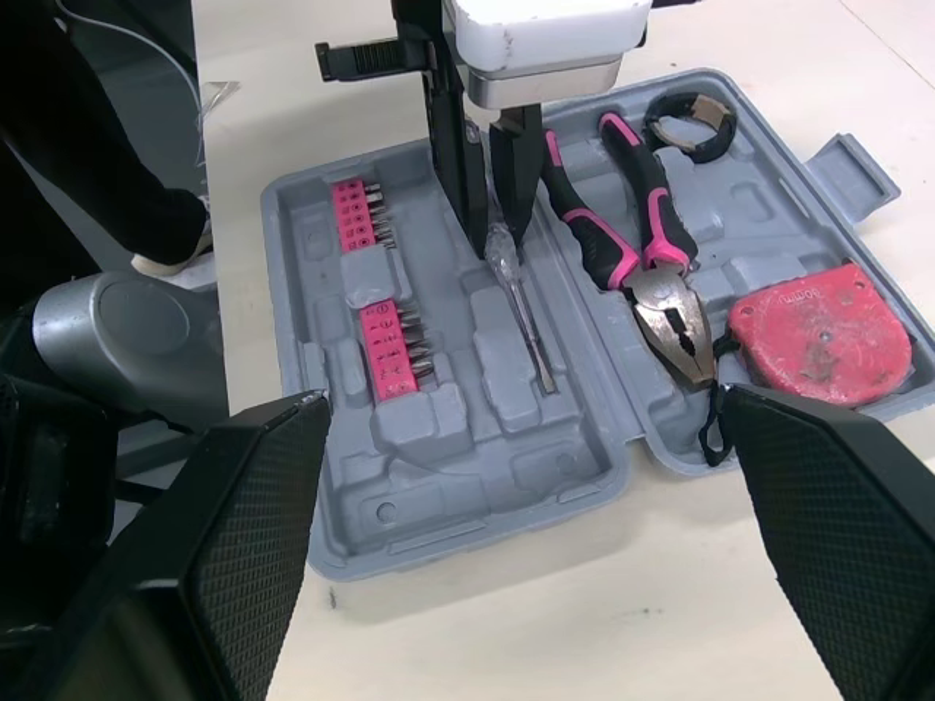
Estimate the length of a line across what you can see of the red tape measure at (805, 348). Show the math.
Physical size ≈ 5.9 cm
Opposite edges: (751, 367), (899, 318)
Apparent size = √((899 − 751)² + (367 − 318)²) = 156 px
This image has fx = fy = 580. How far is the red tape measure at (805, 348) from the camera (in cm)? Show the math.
Distance = focal length × physical size ÷ apparent size = 580 × 5.9 ÷ 156 = 21.9 cm
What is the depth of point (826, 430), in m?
0.073
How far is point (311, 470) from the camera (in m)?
0.092
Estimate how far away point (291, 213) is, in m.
0.297
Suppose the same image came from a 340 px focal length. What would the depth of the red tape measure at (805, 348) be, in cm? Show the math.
Distance = focal length × physical size ÷ apparent size = 340 × 5.9 ÷ 156 = 12.9 cm
